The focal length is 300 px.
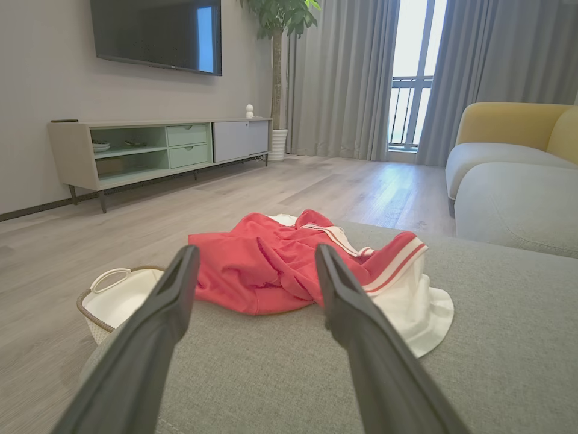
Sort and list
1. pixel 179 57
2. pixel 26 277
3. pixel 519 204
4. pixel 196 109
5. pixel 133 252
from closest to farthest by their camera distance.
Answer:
1. pixel 519 204
2. pixel 26 277
3. pixel 133 252
4. pixel 179 57
5. pixel 196 109

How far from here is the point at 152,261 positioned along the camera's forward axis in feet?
3.775

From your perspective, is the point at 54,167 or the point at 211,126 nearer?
the point at 54,167

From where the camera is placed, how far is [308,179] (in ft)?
8.708

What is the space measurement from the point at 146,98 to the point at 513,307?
2.444 m

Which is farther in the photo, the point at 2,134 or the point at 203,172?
the point at 203,172

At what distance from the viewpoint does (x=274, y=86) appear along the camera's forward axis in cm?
337.6

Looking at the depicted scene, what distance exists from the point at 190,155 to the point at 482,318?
216.8cm

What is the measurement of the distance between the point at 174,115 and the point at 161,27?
2.054ft

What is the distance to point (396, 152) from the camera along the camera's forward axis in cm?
375.3

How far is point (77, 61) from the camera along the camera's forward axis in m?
1.645

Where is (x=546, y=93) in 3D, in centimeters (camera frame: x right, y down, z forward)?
(245.9, -118.3, 302.1)

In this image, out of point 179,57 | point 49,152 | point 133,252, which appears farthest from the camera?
point 179,57

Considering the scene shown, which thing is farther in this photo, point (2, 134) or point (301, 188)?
point (301, 188)

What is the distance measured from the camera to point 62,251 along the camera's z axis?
46.31 inches

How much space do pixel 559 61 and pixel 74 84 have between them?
4.058 meters

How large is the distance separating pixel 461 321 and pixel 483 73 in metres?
3.729

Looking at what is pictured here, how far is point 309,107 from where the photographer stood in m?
3.998

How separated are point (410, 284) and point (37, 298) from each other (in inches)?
44.25

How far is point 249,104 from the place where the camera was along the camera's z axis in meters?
3.360

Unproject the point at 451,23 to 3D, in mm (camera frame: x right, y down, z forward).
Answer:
(1650, -1967, 3185)

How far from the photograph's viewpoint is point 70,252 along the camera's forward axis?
1.170 m

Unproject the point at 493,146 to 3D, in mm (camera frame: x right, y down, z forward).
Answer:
(1386, -477, 2151)
